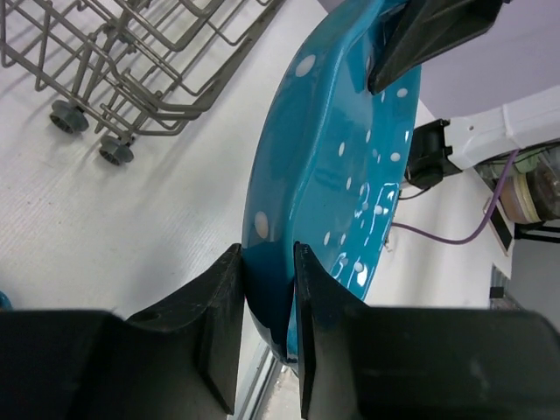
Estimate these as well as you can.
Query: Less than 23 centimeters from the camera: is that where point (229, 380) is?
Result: yes
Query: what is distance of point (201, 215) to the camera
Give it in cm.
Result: roughly 41.8 centimeters
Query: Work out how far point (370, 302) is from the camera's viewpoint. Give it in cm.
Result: roughly 56.1 centimeters
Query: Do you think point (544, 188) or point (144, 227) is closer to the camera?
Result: point (144, 227)
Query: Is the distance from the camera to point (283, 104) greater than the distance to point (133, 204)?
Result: no
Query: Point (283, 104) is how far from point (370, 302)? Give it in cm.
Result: roughly 49.5 centimeters
